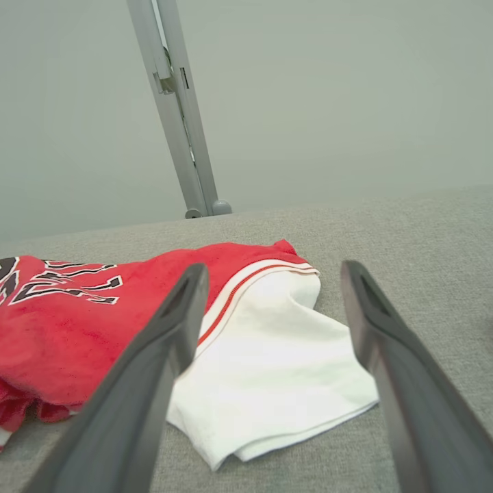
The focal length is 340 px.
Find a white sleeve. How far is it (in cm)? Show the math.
Location: (269, 363)
Endpoints: (226, 312), (293, 445)
Size in pixels = sqrt((293 - 226)^2 + (445 - 312)^2) = 149 px
Actual size ≈ 8.5 cm
Distance = focal length * actual size / size in pixels = 340 * 8.5 / 149 = 19.4 cm
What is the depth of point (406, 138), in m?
0.64
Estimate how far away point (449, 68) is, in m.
0.58
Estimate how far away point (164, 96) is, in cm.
59.9
